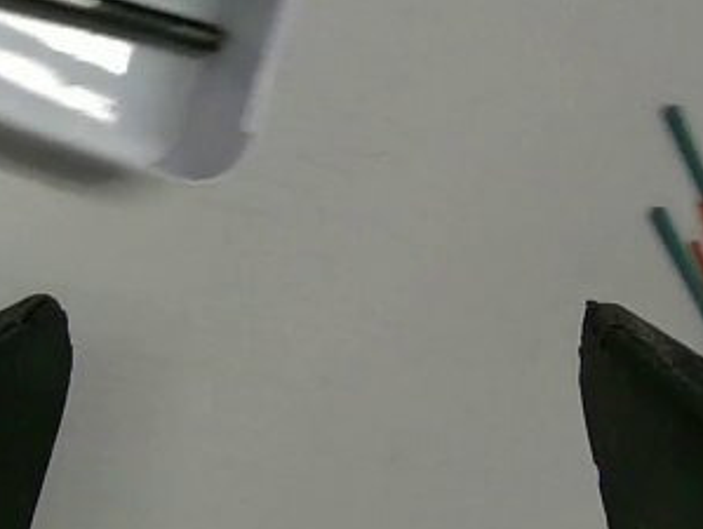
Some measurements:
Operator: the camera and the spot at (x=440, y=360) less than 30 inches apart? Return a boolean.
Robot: true
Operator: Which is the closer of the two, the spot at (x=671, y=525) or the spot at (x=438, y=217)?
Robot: the spot at (x=671, y=525)
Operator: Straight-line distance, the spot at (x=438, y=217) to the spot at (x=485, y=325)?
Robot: 2.1 inches
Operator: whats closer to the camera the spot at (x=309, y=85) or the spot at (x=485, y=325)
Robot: the spot at (x=309, y=85)
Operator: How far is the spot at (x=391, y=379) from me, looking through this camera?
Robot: 13.9 inches
